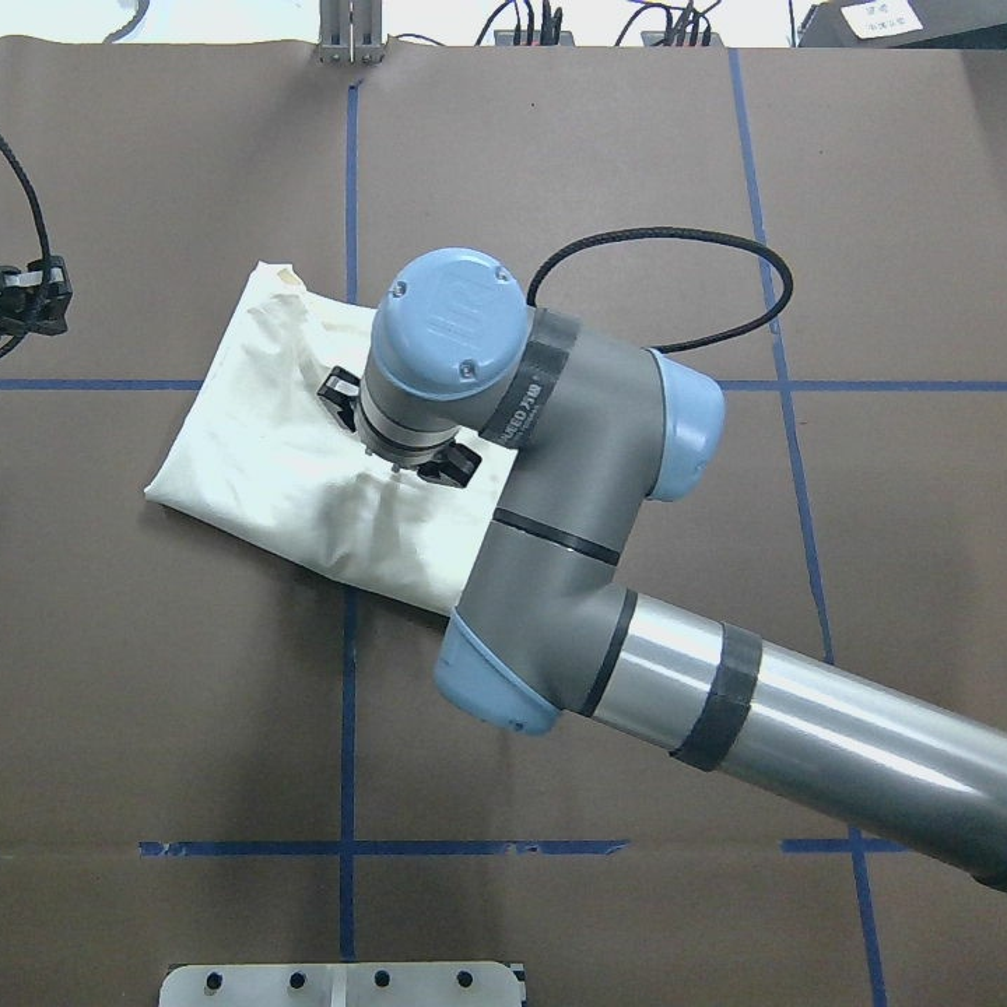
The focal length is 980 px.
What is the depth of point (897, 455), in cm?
88.4
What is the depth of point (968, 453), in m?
0.88
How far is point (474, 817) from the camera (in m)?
0.77
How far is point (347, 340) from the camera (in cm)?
89.4
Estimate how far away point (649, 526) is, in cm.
85.4
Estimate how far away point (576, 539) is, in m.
0.52
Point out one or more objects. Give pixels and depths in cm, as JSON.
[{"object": "aluminium frame post", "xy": [350, 32], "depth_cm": 99.1}]
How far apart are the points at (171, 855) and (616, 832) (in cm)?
34.6
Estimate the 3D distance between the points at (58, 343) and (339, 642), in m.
0.39
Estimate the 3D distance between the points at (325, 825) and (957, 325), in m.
0.75
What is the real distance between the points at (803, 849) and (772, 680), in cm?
34.4
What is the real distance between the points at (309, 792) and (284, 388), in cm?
34.9
